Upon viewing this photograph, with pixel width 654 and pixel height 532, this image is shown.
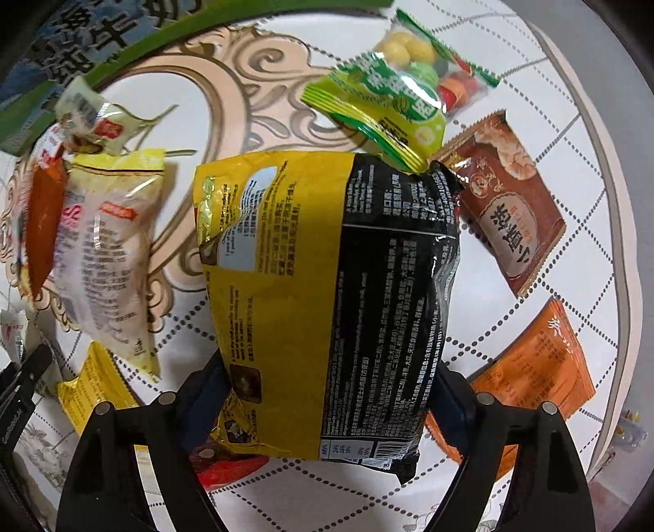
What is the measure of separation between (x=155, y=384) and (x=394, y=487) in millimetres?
179

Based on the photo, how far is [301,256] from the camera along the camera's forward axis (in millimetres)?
71

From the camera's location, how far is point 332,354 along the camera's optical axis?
0.255 feet

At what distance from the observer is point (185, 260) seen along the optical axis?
0.127 metres

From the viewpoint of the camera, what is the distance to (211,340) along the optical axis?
0.128 meters

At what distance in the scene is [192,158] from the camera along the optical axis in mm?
126

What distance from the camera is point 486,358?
0.126 metres

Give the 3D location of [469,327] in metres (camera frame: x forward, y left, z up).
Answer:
(0.126, -0.079, -0.029)

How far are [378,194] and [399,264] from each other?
0.82 inches

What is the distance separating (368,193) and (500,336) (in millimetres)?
124

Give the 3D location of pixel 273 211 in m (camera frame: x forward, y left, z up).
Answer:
(0.070, 0.016, 0.019)

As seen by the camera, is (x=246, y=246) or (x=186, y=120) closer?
(x=246, y=246)

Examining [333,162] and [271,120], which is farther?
[271,120]

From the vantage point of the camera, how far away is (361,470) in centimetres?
12.7

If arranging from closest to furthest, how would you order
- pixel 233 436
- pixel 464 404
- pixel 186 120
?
pixel 464 404
pixel 233 436
pixel 186 120

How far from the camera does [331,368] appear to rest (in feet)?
0.259

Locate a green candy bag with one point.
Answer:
(388, 102)
